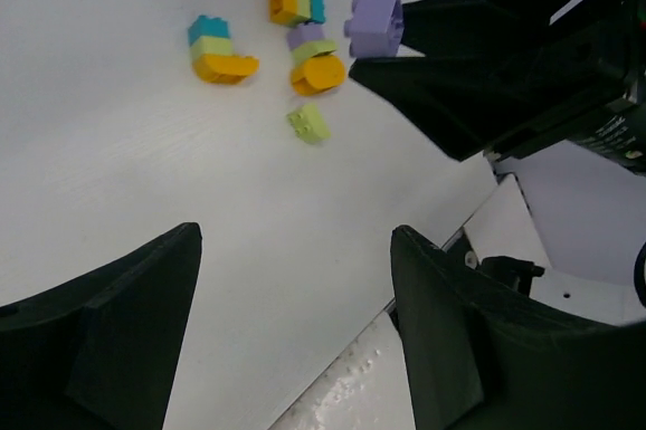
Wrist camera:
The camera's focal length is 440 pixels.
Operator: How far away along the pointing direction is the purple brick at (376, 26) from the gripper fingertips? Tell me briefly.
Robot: Roughly 11.2 centimeters.
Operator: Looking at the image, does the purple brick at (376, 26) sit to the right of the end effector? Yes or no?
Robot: yes
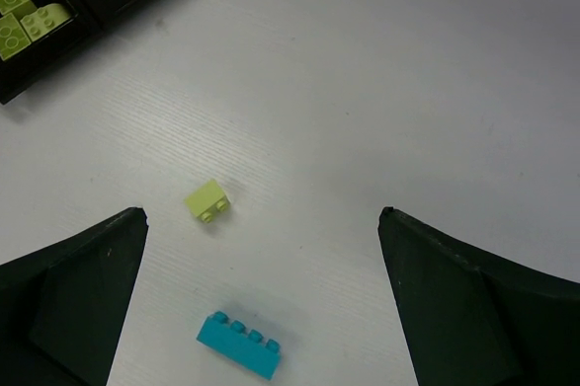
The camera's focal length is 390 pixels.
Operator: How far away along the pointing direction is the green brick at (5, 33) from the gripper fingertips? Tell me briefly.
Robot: Roughly 26.6 centimeters.
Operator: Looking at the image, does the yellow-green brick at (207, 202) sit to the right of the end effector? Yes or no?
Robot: no
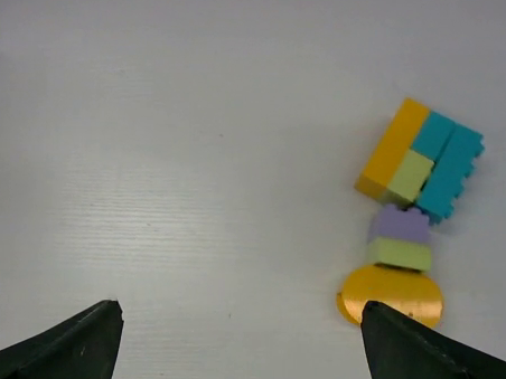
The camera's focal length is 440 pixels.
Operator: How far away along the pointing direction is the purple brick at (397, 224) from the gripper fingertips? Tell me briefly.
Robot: Roughly 11.5 centimeters.
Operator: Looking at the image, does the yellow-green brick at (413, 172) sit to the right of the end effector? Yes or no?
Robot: yes
